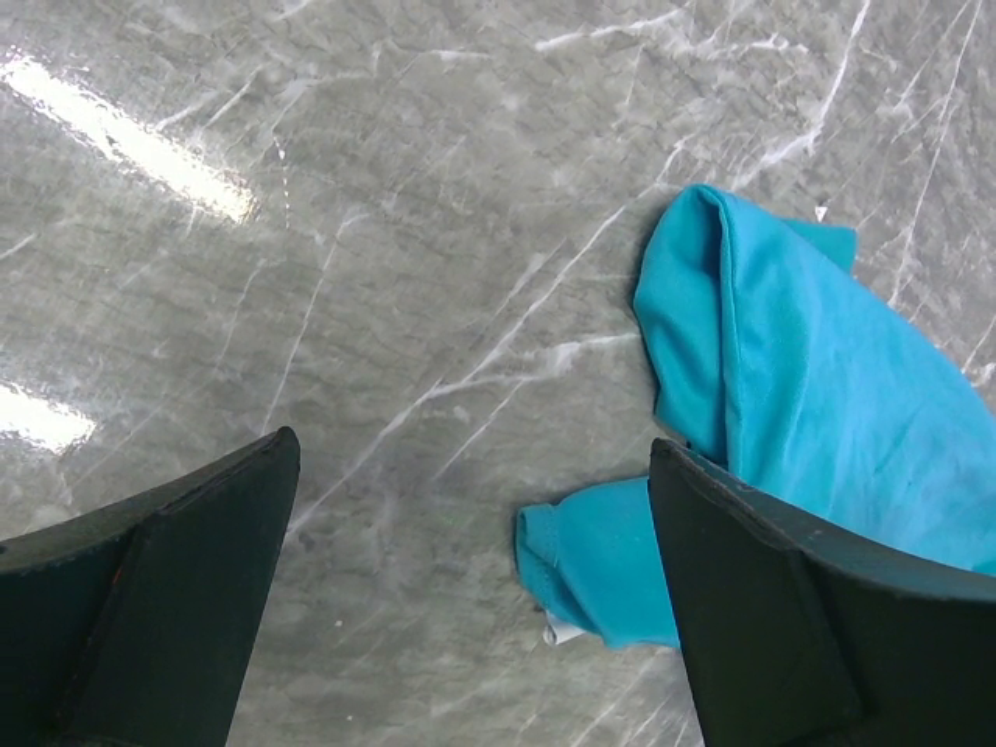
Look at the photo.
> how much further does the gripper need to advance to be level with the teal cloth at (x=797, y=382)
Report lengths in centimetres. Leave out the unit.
10.2
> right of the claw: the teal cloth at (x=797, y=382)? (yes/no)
Yes
